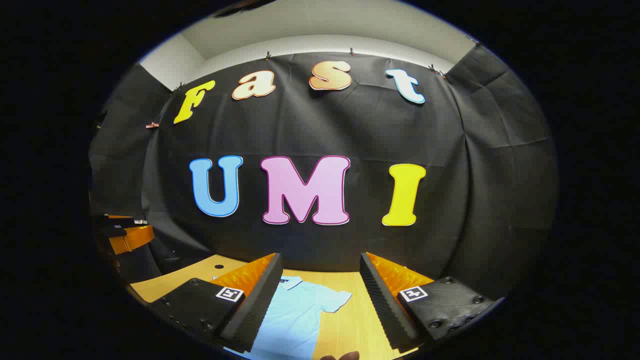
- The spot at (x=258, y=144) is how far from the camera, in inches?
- 24.3 in
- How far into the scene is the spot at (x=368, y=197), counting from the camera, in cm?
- 62.1 cm
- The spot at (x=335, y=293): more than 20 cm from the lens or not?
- yep
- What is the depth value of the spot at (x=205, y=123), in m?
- 0.572 m
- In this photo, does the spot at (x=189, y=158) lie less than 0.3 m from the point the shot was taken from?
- nope
